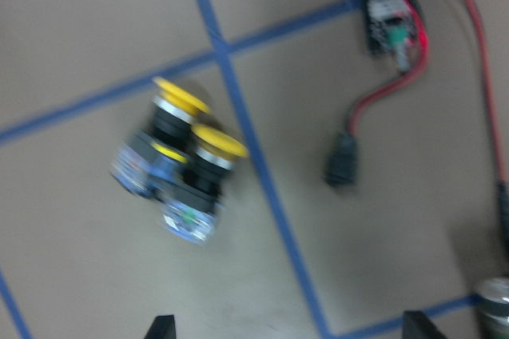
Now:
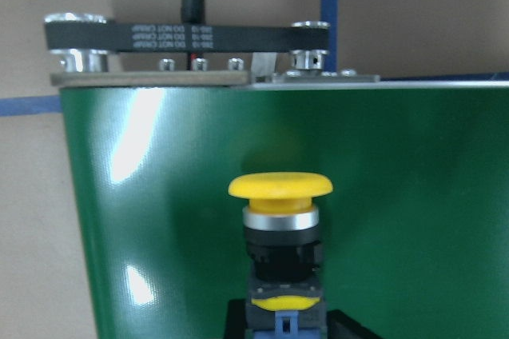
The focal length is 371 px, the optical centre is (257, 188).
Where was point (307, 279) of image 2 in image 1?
moved
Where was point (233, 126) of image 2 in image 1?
out of view
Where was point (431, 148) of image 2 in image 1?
out of view
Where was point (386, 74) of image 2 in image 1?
out of view
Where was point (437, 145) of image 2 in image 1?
out of view
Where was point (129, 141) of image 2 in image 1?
out of view
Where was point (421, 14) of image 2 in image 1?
out of view
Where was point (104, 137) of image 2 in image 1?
out of view
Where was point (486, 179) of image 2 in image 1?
out of view
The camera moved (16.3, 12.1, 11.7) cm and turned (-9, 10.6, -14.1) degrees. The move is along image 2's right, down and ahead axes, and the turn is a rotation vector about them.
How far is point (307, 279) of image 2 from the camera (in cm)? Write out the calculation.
Match in image 1: it moved, so can't triangulate
Depth ≈ 14.2 cm
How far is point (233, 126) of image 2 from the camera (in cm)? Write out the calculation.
Match in image 1: out of view, so can't triangulate
Depth ≈ 15.9 cm
